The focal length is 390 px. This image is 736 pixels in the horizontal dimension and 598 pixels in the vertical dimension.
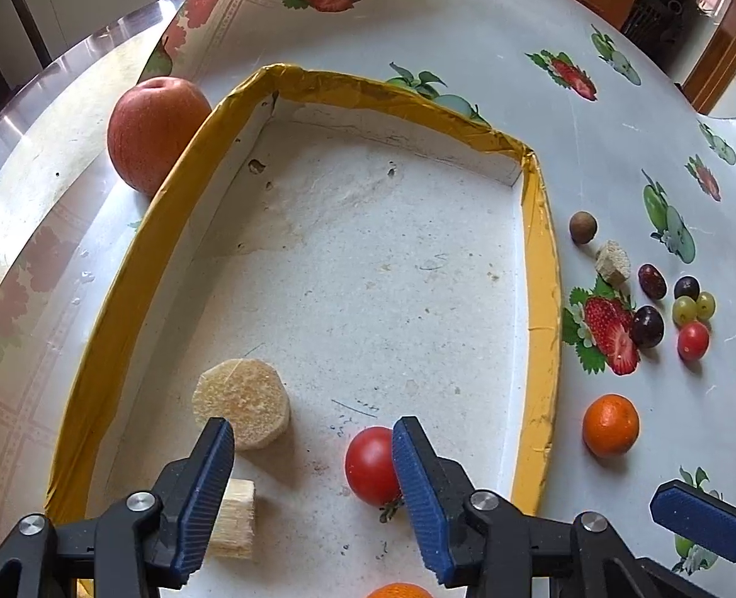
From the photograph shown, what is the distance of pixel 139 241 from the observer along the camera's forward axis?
142 mm

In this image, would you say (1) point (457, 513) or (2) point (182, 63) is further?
(2) point (182, 63)

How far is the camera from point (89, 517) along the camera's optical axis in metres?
0.12

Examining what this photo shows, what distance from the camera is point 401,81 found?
0.27 m

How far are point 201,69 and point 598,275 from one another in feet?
1.10

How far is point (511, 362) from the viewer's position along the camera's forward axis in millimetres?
199

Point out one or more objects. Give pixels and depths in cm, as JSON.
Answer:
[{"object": "cane disc", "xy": [240, 396], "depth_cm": 14.0}, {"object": "tomato", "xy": [371, 465], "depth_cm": 14.1}, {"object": "apple", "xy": [158, 131], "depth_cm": 17.0}, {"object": "tray", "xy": [541, 317], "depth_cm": 18.5}, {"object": "pale block", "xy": [236, 520], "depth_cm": 11.7}]

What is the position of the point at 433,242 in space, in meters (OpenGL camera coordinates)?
(0.039, 0.033, -0.225)

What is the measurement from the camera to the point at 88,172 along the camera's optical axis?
20.1 cm

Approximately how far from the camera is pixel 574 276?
0.24 metres

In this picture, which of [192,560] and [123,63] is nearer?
[192,560]

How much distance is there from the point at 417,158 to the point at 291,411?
18.2 cm

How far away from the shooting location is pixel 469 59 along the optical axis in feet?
0.94

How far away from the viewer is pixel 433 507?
0.08 metres

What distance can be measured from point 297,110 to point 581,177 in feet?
0.75

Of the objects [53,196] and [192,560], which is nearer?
[192,560]

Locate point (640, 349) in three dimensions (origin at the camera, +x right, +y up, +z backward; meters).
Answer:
(0.198, -0.031, -0.227)

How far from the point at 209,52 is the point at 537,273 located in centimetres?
28.9
